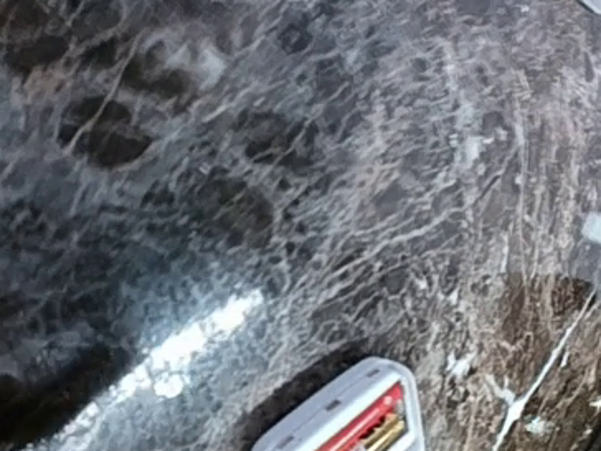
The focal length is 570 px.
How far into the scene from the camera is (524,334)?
24.1 centimetres

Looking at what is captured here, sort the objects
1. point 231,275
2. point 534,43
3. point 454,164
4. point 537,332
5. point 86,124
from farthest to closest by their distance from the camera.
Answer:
point 537,332
point 534,43
point 454,164
point 231,275
point 86,124

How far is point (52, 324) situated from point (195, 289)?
0.034 metres

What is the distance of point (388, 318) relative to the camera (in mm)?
173

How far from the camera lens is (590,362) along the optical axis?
1.040 feet

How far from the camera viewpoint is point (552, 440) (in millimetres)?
292

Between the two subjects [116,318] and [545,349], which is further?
[545,349]

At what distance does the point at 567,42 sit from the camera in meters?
0.251

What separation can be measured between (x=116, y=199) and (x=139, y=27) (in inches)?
1.44

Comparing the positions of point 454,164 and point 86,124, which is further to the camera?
point 454,164

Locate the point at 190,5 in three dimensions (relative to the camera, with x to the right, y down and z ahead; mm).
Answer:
(-23, -49, 117)

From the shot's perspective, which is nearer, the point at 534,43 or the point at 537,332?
the point at 534,43

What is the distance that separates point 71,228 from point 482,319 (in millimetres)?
163

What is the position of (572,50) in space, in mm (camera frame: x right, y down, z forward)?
(140, -84, 256)

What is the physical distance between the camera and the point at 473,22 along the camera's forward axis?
191mm

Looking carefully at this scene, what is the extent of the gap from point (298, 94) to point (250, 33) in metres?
0.020

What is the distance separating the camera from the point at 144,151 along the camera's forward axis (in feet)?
0.375

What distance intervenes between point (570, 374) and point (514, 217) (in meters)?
0.132

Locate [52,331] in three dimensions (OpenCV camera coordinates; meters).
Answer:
(-0.049, 0.022, 0.105)

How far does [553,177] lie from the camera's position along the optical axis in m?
0.246

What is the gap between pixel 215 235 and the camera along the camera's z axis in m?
0.128

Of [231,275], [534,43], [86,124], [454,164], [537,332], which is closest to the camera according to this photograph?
[86,124]

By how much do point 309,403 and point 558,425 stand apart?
0.726ft
